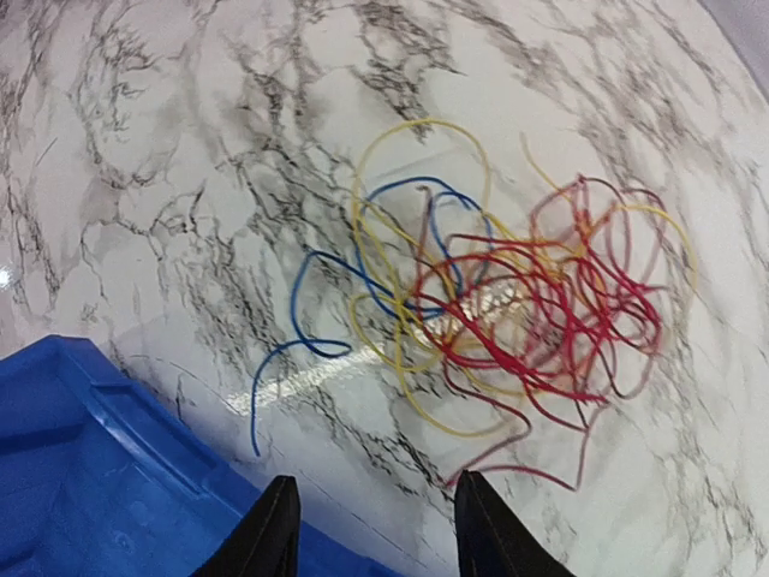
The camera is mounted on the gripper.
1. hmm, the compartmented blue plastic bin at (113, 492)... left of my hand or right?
Going by the photo, left.
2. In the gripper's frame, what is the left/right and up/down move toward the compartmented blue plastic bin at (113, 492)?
Move the gripper 17 centimeters left and 12 centimeters down.
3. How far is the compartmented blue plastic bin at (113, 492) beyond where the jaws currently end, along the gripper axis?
Close to 7 centimeters.
